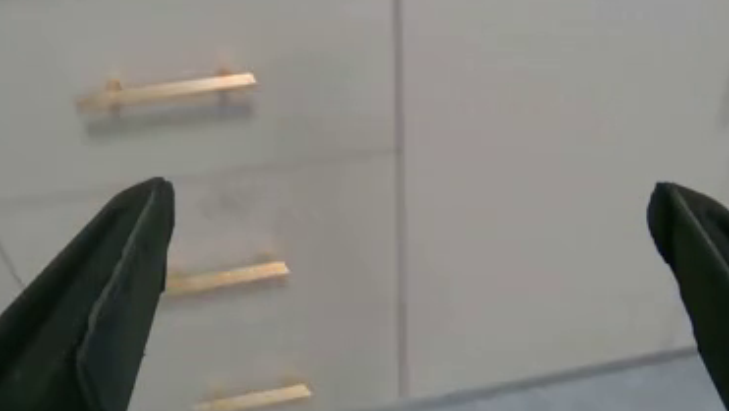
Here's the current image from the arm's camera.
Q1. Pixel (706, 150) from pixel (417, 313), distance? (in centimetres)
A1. 40.0 cm.

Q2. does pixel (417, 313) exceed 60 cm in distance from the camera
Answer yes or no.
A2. Yes.

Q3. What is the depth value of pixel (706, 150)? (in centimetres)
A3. 75.8 cm.

